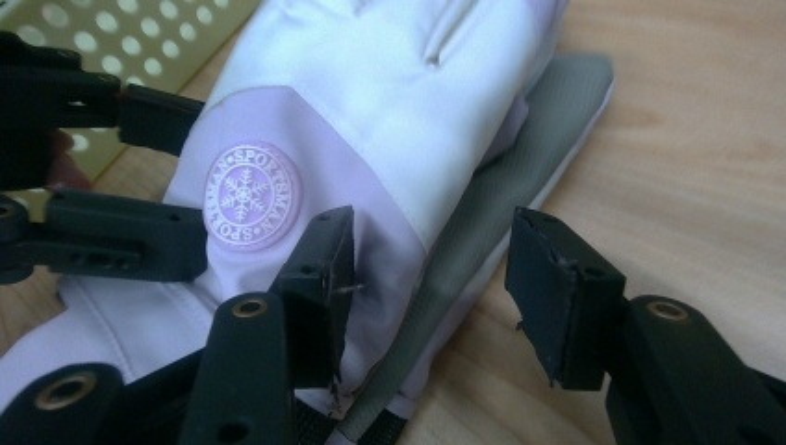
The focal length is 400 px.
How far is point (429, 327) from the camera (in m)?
0.126
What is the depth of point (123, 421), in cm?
5.2
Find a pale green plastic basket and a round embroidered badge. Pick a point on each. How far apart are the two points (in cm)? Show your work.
Pale green plastic basket: at (145, 41), depth ≈ 22.5 cm
Round embroidered badge: at (253, 191), depth ≈ 9.8 cm
Offset across the image ≈ 14.1 cm
Depth offset = 22.5 - 9.8 = 12.7 cm
Distance = √(offset across the image² + depth offset²) = √(14.1² + 12.7²) = 19.0 cm
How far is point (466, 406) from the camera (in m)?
0.127
